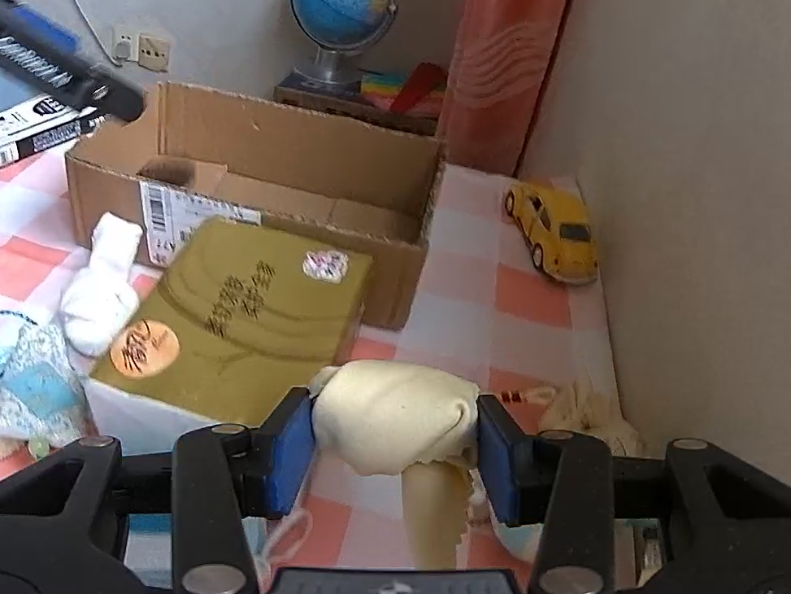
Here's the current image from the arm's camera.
If an object at the centre and the yellow tissue pack were listed from left to right, would the yellow tissue pack be listed before or after the centre object?

Before.

Which way, left or right in the camera view, would the yellow toy car need to slide to close the horizontal gap with the yellow tissue pack?

Left.

Which direction, right or left, would a camera pan that heads away from the yellow toy car?

Left.

